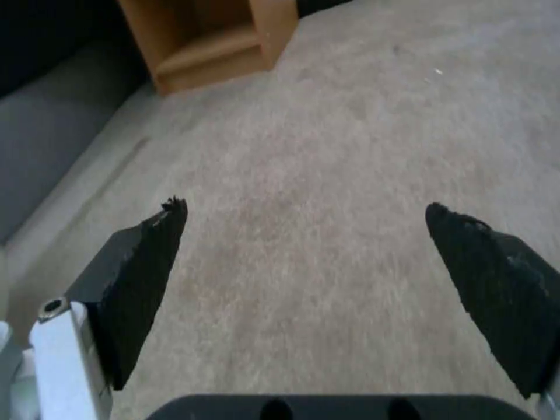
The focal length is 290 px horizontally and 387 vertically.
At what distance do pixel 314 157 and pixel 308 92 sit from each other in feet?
0.638

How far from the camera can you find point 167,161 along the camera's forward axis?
613mm

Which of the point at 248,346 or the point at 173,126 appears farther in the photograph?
the point at 173,126

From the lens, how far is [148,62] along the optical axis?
2.788 ft

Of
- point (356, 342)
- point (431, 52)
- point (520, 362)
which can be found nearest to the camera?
point (520, 362)

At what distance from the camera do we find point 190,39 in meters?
1.008

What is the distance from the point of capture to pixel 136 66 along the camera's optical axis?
1.111 meters

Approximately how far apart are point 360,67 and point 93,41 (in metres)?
0.840

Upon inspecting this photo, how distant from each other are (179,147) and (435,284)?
0.550m

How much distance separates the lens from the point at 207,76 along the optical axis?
0.831 meters

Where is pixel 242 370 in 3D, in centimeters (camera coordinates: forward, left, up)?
(27.7, 3.7, -11.7)

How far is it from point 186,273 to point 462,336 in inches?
12.50

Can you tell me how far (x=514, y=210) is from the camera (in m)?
0.289

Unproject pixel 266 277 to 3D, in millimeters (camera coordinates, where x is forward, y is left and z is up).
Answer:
(337, 17, -60)

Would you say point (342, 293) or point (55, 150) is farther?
point (55, 150)

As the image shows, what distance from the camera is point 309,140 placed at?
0.489m

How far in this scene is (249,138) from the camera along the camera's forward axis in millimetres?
559

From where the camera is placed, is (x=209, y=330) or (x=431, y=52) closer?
(x=209, y=330)

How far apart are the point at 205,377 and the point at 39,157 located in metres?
0.700

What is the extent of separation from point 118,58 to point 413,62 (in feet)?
3.207

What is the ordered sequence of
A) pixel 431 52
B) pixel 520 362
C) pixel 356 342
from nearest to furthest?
1. pixel 520 362
2. pixel 356 342
3. pixel 431 52

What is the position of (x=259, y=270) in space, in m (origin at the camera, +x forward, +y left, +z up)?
(0.347, 0.026, -0.055)

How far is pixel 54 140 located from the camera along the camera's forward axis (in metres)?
0.738
